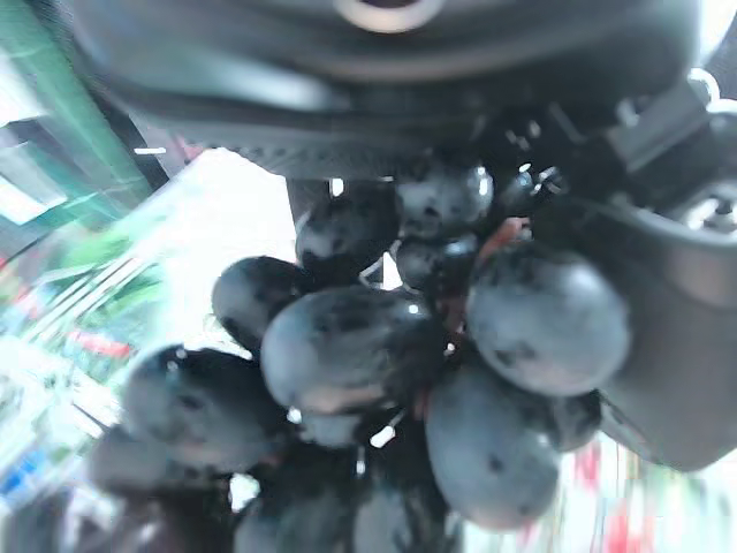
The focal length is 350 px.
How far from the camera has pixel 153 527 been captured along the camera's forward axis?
3.08 inches

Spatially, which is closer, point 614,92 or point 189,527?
point 614,92

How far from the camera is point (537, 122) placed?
0.228 ft

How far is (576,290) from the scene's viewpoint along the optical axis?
2.87 inches

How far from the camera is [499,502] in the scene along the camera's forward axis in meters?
0.082

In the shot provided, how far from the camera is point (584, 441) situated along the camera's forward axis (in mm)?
99

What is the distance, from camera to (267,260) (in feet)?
0.271

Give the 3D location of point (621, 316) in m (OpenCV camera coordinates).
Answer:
(0.052, 0.006, 0.078)

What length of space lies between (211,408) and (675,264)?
105mm

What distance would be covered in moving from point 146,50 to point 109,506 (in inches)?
3.68

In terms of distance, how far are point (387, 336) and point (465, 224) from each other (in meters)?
0.031

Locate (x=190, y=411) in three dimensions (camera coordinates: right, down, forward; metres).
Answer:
(-0.045, 0.028, 0.080)

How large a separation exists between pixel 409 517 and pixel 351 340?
44 mm

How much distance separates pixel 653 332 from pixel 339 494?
81mm

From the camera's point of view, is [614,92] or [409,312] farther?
[409,312]

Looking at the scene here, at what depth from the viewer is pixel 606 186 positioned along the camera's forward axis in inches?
2.71

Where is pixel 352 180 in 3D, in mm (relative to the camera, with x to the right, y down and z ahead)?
(-9, -27, 88)

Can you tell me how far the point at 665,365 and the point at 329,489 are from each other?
8.4 cm

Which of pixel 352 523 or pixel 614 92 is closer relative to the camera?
pixel 614 92

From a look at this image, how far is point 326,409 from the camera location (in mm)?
70

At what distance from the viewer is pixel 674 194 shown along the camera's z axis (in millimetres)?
69
